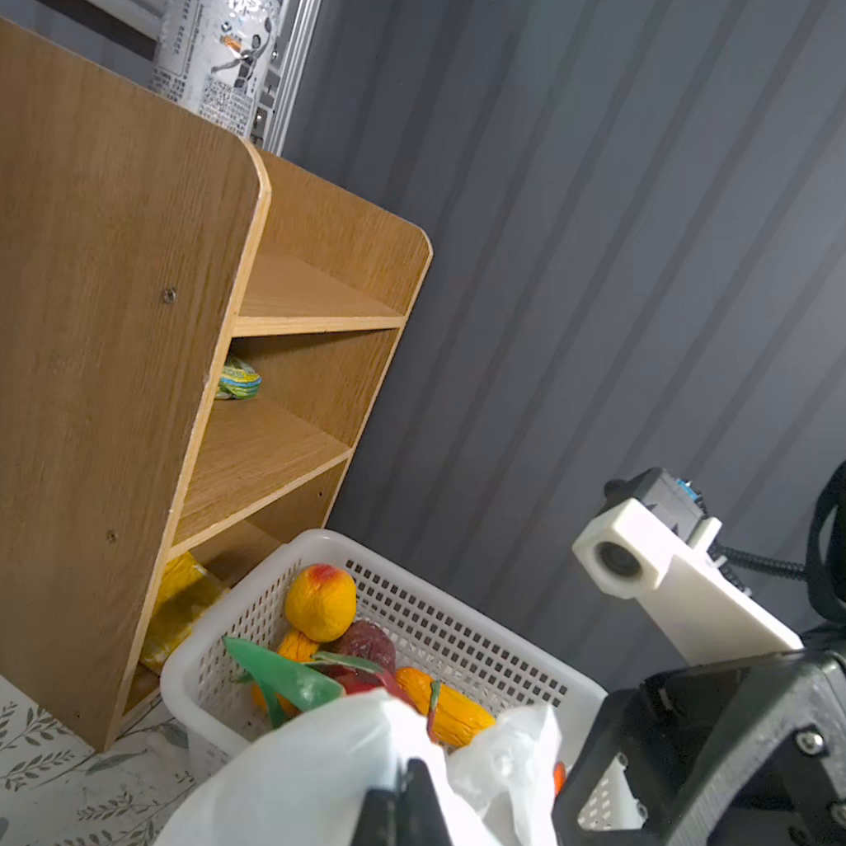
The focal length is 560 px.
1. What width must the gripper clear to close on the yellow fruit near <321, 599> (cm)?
6.3
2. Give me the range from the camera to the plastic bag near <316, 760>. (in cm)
9.8
